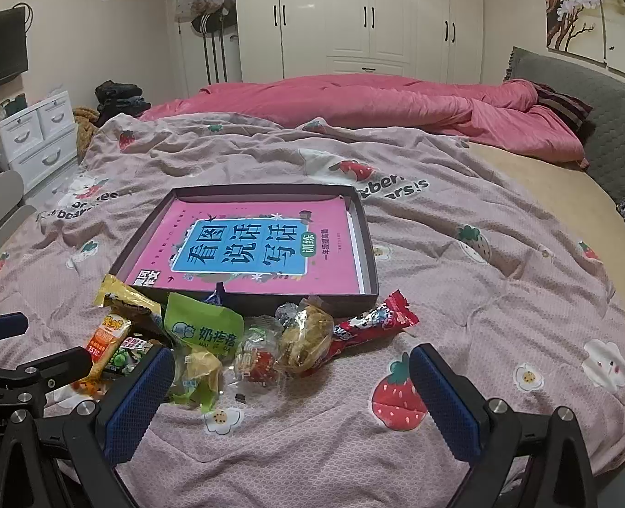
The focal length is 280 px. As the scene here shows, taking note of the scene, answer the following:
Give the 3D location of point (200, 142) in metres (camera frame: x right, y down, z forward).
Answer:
(-0.265, -0.272, 0.604)

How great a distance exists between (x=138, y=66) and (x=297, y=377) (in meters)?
3.05

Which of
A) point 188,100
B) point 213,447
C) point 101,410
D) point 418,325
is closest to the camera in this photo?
point 101,410

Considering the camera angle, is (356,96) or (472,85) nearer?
(356,96)

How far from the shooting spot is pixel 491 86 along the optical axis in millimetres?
1114

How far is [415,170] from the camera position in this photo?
1.694ft

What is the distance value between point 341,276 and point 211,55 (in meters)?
3.44

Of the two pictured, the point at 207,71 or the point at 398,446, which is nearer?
the point at 398,446

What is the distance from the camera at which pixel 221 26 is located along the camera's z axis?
2291mm

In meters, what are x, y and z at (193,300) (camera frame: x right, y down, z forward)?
(-0.099, 0.038, 0.219)

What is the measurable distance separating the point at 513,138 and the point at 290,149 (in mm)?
886

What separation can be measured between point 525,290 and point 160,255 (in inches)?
19.01

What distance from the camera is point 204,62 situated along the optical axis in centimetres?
259.0

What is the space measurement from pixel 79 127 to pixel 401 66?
2648 mm

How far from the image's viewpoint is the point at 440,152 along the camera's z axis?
55.1cm

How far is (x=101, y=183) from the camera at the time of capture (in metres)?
0.50

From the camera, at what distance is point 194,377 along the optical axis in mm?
197

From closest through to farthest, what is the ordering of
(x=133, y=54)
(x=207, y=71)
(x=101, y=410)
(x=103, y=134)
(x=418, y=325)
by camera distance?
(x=101, y=410)
(x=418, y=325)
(x=103, y=134)
(x=133, y=54)
(x=207, y=71)

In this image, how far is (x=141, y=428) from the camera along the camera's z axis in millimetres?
68

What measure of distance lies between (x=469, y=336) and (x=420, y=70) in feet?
9.22

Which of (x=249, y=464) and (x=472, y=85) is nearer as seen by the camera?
(x=249, y=464)

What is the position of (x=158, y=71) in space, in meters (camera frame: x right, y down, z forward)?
(-1.628, -2.030, 2.271)

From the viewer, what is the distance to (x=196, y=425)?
18.2cm
